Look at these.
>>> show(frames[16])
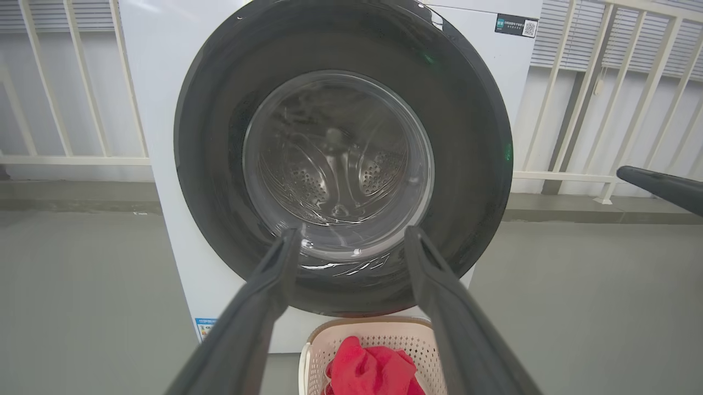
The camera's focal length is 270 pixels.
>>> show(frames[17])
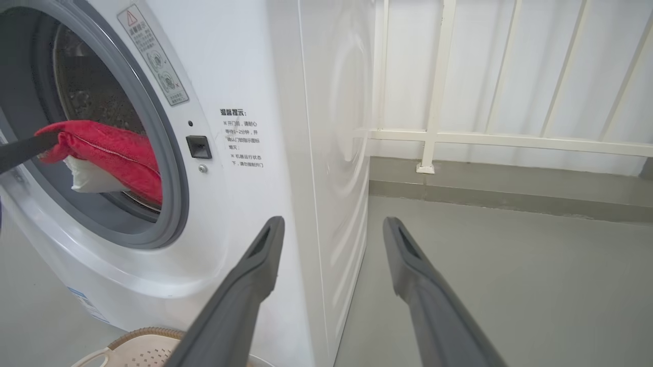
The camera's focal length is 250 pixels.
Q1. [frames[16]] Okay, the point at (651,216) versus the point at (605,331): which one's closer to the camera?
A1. The point at (605,331) is nearer.

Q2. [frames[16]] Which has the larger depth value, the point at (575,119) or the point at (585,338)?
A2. The point at (575,119) is the farther one.

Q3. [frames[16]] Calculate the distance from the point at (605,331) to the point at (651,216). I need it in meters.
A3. 1.106 metres or so.

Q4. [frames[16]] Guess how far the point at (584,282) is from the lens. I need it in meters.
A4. It's roughly 1.054 metres from the lens.

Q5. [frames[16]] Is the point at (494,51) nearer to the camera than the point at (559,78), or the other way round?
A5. The point at (494,51), by the look of it.

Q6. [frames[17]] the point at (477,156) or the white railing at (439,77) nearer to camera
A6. Looks like the white railing at (439,77).

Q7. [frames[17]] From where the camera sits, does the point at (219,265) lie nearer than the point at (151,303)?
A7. Yes.

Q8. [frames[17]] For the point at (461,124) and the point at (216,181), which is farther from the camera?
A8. The point at (461,124).

